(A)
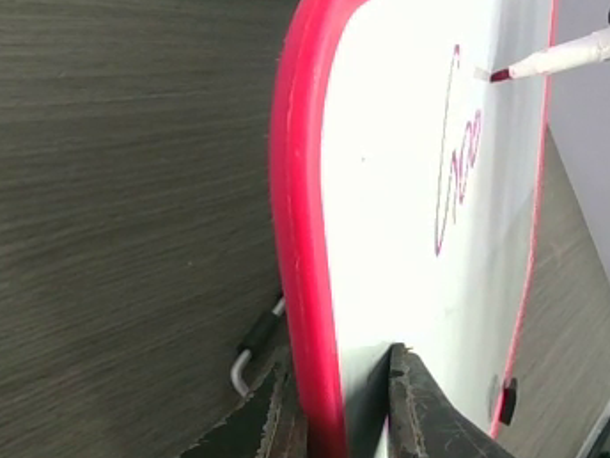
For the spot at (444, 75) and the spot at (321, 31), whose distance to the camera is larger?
The spot at (444, 75).
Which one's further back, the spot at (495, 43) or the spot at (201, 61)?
The spot at (201, 61).
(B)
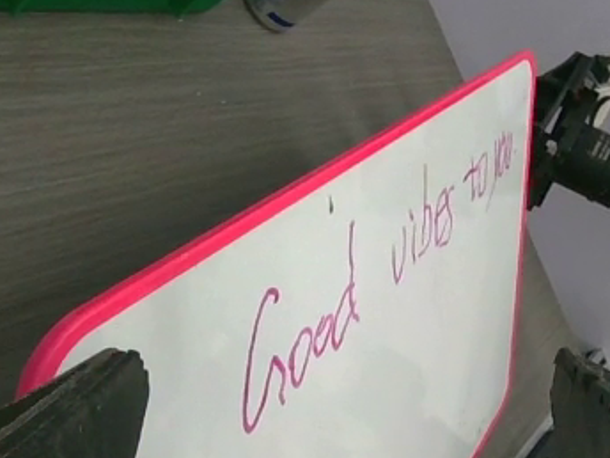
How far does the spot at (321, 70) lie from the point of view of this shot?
~62.5cm.
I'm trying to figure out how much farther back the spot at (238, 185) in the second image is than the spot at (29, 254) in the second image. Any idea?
~12.9cm.
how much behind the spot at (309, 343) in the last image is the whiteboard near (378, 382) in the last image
~6.5cm.
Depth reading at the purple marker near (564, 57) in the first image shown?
~22.3cm.
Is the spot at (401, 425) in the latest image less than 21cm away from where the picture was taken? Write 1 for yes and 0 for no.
0
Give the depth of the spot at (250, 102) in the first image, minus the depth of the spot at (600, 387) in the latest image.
27.7cm.
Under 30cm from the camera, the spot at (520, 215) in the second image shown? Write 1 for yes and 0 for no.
0
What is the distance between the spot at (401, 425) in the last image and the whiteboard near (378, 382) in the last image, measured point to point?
~5.1cm.
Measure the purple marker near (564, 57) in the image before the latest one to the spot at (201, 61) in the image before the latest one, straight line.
~20.6cm.
